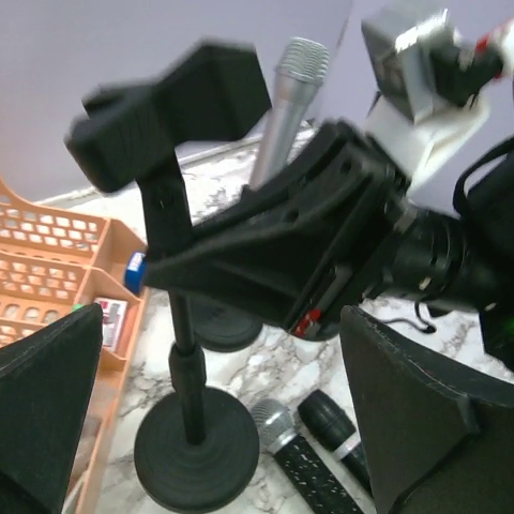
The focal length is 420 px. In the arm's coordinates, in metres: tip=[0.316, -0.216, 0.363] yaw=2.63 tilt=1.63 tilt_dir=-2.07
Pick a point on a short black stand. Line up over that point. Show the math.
Short black stand: at (197, 438)
Spot straight below the gripper: (175, 504)
Error right in the image ≈ 0.013 m
Error up in the image ≈ 0.046 m
Image right, in the arm's axes = (cos(yaw), sin(yaw)) = (cos(2.63), sin(2.63)) = (-0.872, 0.490)
Image up, in the arm's axes = (-sin(yaw), cos(yaw)) = (-0.490, -0.872)
Move = error right × image right + error up × image up = 0.013 × (-0.872, 0.490) + 0.046 × (-0.490, -0.872) = (-0.034, -0.034) m
New position = tip + move = (0.316, -0.216) + (-0.034, -0.034) = (0.282, -0.250) m
Distance to move = √((-0.034)² + (-0.034)²) = 0.048 m
Lined up before the move (within 0.02 m)? 0.048 ≥ 0.02, so no
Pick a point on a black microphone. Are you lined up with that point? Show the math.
Black microphone: at (312, 477)
Spot straight below the gripper: (175, 504)
Error right in the image ≈ 0.134 m
Error up in the image ≈ 0.041 m
Image right, in the arm's axes = (cos(yaw), sin(yaw)) = (cos(2.63), sin(2.63)) = (-0.872, 0.490)
Image up, in the arm's axes = (-sin(yaw), cos(yaw)) = (-0.490, -0.872)
Move = error right × image right + error up × image up = 0.134 × (-0.872, 0.490) + 0.041 × (-0.490, -0.872) = (-0.137, 0.030) m
New position = tip + move = (0.316, -0.216) + (-0.137, 0.030) = (0.179, -0.186) m
Distance to move = √((-0.137)² + 0.030²) = 0.140 m
Lined up (within 0.02 m)? 0.140 ≥ 0.02, so no
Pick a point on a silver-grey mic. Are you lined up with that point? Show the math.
Silver-grey mic: at (302, 69)
Spot straight below the gripper: (175, 504)
Error right in the image ≈ 0.071 m
Error up in the image ≈ 0.309 m
Image right, in the arm's axes = (cos(yaw), sin(yaw)) = (cos(2.63), sin(2.63)) = (-0.872, 0.490)
Image up, in the arm's axes = (-sin(yaw), cos(yaw)) = (-0.490, -0.872)
Move = error right × image right + error up × image up = 0.071 × (-0.872, 0.490) + 0.309 × (-0.490, -0.872) = (-0.213, -0.235) m
New position = tip + move = (0.316, -0.216) + (-0.213, -0.235) = (0.103, -0.451) m
Distance to move = √((-0.213)² + (-0.235)²) = 0.317 m
Lined up (within 0.02 m)? 0.317 ≥ 0.02, so no
